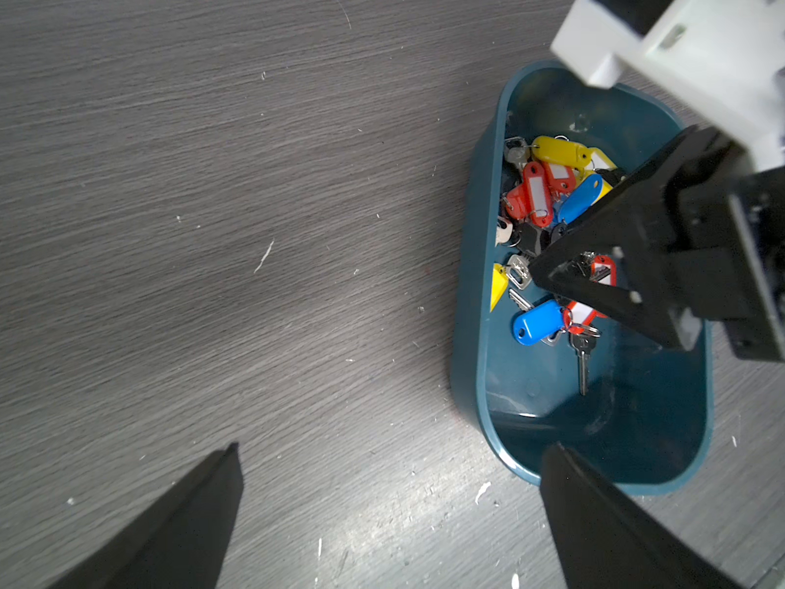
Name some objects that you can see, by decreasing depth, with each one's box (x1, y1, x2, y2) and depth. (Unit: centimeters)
silver metal key: [504, 137, 530, 178], 26.1 cm
blue plastic bin: [450, 62, 713, 494], 23.4 cm

